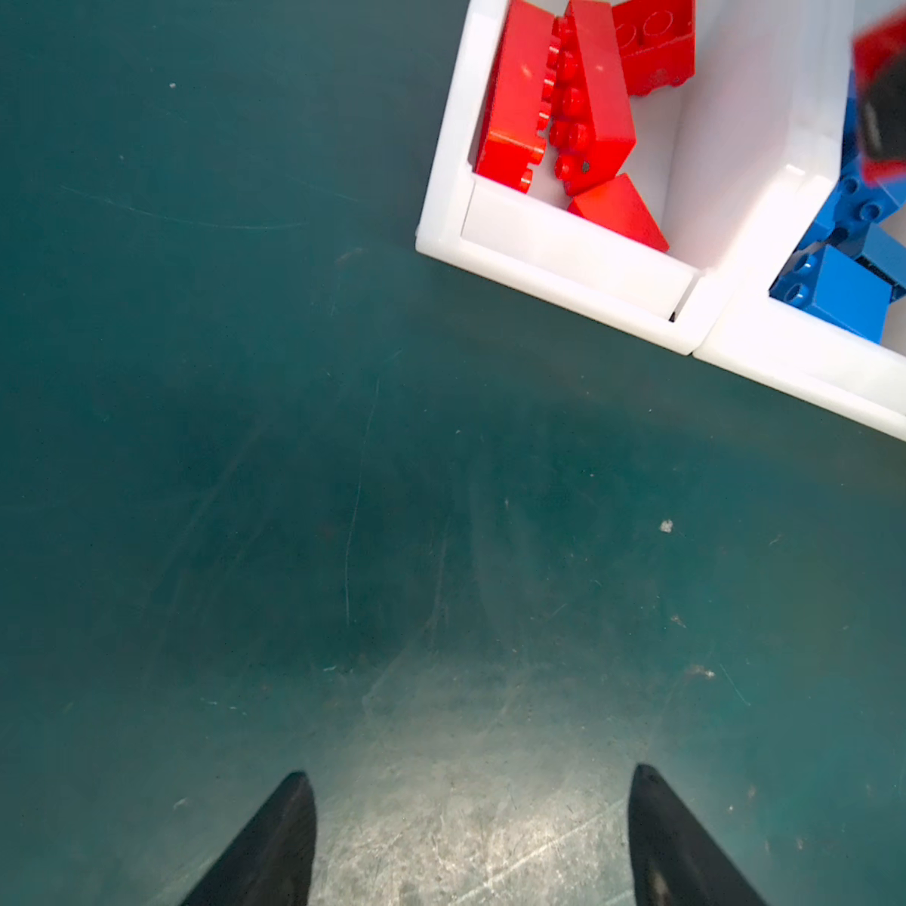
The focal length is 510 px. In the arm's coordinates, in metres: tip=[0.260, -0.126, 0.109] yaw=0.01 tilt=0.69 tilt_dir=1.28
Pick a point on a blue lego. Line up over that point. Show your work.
Blue lego: pixel (879, 253)
Where the gripper would land: (410, 665)
Error right in the picture ≈ 0.203 m
Error up in the picture ≈ 0.162 m
Picture right, in the arm's axes = (cos(yaw), sin(yaw)) = (cos(0.01), sin(0.01)) = (1.000, 0.010)
Picture up, in the arm's axes = (-sin(yaw), cos(yaw)) = (-0.010, 1.000)
Move = error right · picture right + error up · picture up = 0.203 · (1.000, 0.010) + 0.162 · (-0.010, 1.000) = (0.201, 0.164) m
New position = tip + move = (0.260, -0.126) + (0.201, 0.164) = (0.461, 0.038) m
Length of the move = √(0.201² + 0.164²) = 0.259 m
Lined up before moving (within 0.02 m)? 0.259 ≥ 0.02, so no
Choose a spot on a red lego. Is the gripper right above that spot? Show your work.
Red lego: pixel (521, 83)
Where the gripper would land: (410, 665)
Error right in the picture ≈ 0.035 m
Error up in the picture ≈ 0.207 m
Picture right, in the arm's axes = (cos(yaw), sin(yaw)) = (cos(0.01), sin(0.01)) = (1.000, 0.010)
Picture up, in the arm's axes = (-sin(yaw), cos(yaw)) = (-0.010, 1.000)
Move = error right · picture right + error up · picture up = 0.035 · (1.000, 0.010) + 0.207 · (-0.010, 1.000) = (0.033, 0.207) m
New position = tip + move = (0.260, -0.126) + (0.033, 0.207) = (0.293, 0.081) m
Length of the move = √(0.033² + 0.207²) = 0.210 m
Lined up (within 0.02 m)? 0.210 ≥ 0.02, so no
